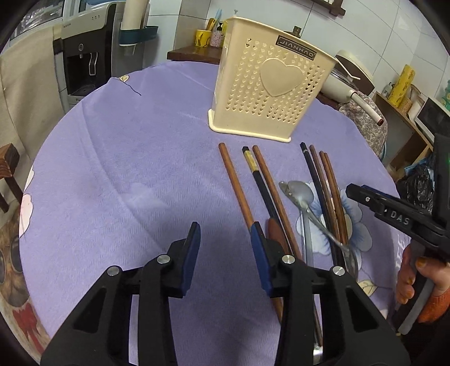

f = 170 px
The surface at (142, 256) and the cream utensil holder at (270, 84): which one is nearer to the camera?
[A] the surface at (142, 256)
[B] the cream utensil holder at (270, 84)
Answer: [A] the surface at (142, 256)
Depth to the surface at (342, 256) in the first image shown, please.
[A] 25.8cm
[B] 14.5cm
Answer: [B] 14.5cm
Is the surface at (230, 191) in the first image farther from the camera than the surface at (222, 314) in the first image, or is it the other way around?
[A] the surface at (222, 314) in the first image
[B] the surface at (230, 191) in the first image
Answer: [B] the surface at (230, 191) in the first image
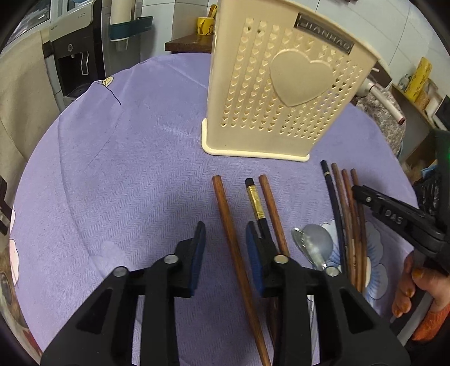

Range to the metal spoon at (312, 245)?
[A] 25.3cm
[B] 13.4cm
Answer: [B] 13.4cm
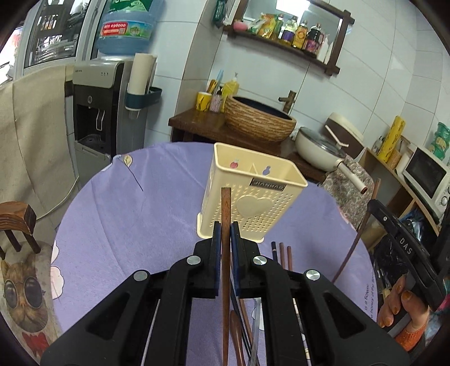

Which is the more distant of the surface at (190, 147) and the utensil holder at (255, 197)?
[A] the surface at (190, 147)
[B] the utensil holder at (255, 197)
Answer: [A] the surface at (190, 147)
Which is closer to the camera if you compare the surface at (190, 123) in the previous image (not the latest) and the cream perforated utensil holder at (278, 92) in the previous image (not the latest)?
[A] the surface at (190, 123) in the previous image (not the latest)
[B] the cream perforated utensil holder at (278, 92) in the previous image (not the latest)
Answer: [B] the cream perforated utensil holder at (278, 92) in the previous image (not the latest)
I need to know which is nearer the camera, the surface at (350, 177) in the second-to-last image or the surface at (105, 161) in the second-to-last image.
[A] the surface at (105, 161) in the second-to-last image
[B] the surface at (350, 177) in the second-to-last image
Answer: [A] the surface at (105, 161) in the second-to-last image
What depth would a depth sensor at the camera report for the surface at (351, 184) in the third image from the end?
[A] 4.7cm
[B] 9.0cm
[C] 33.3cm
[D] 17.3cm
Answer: [D] 17.3cm
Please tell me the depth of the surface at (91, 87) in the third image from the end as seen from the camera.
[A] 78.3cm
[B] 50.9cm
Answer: [B] 50.9cm
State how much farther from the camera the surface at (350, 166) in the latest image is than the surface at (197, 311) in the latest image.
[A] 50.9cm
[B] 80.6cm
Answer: [A] 50.9cm
